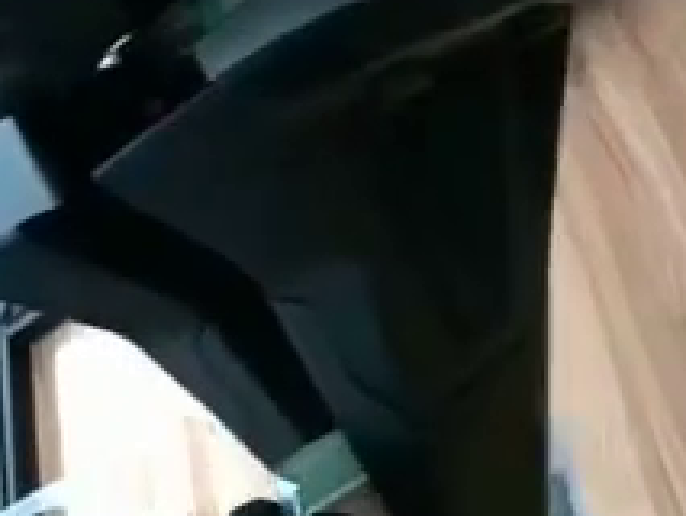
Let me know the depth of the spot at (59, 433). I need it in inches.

The camera is separated from the spot at (59, 433) by 25in.

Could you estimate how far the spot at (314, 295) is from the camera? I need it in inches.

The camera sees the spot at (314, 295) at a depth of 4in.

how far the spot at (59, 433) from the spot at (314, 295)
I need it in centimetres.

The real-world distance between the spot at (59, 433) and the spot at (314, 295) is approximately 55cm.

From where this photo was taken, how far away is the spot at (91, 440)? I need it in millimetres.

The spot at (91, 440) lies at roughly 607mm from the camera.

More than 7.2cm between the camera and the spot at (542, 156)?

Yes

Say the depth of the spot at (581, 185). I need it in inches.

The z-distance from the camera to the spot at (581, 185) is 18in.

